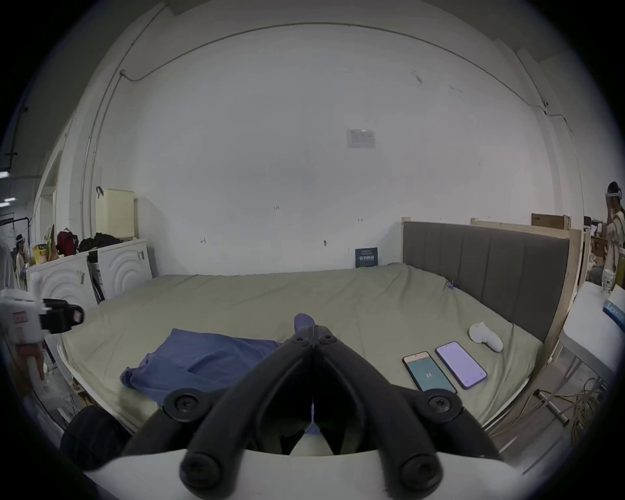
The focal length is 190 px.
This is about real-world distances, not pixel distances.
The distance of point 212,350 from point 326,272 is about 0.87m.
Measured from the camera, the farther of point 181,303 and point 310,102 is point 310,102.
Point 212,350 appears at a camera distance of 0.44m.
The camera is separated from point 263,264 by 1.38m.
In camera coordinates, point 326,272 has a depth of 1.20m.
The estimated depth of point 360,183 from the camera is 1.29m.
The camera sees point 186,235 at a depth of 1.35m.
